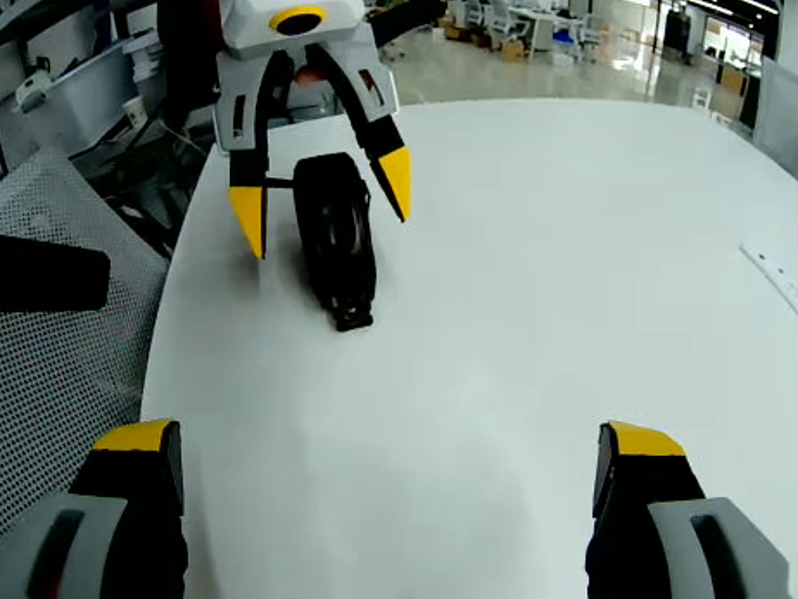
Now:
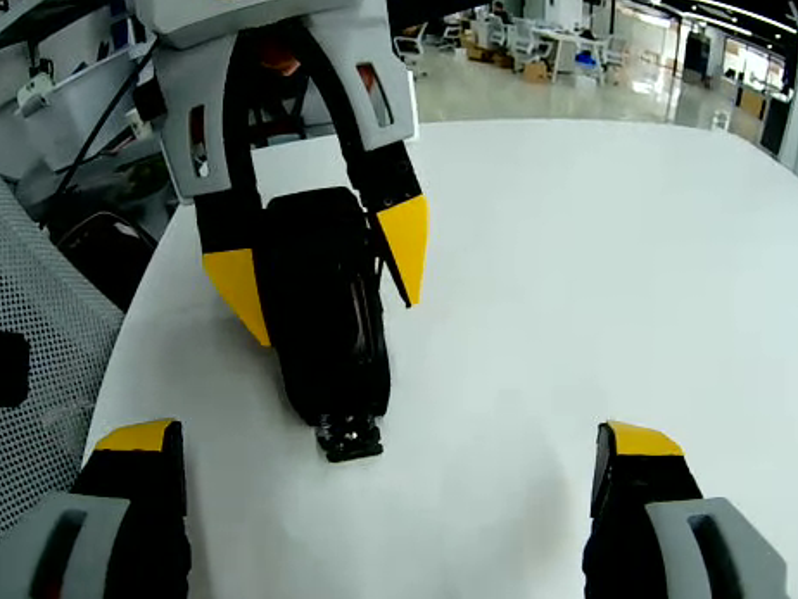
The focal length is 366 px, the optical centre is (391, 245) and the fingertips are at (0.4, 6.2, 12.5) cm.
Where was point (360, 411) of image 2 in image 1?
[356, 294]
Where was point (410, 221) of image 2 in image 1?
[399, 163]
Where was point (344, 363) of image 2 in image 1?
[345, 259]
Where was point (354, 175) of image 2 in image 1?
[360, 138]
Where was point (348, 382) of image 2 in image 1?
[347, 271]
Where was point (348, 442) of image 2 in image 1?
[349, 313]
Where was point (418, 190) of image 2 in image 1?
[402, 143]
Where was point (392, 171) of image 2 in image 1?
[386, 133]
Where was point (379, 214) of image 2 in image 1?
[380, 159]
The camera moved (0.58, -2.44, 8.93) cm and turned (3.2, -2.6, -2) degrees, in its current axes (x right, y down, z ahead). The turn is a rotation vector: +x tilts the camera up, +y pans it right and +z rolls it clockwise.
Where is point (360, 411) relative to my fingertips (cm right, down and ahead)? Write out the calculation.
Same point in image 1: (356, 294)
Lens distortion: too large to triangulate
Depth by eye ≈ 14.2 cm
Right of the camera ≈ -1.3 cm
Down from the camera ≈ 7.0 cm
Offset = (right, down, depth) - fingertips = (-1.3, 7.0, 14.2) - (0.4, 6.2, 12.5) = (-1.7, 0.8, 1.7) cm
Between the fingers? no
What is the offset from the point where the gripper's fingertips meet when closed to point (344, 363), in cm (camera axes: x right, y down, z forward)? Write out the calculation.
Same point in image 1: (345, 259)
Lens distortion: too large to triangulate
Depth by eye ≈ 13.2 cm
Right of the camera ≈ -1.8 cm
Down from the camera ≈ 4.4 cm
Offset = (right, down, depth) - fingertips = (-1.8, 4.4, 13.2) - (0.4, 6.2, 12.5) = (-2.2, -1.8, 0.7) cm
Between the fingers? maybe
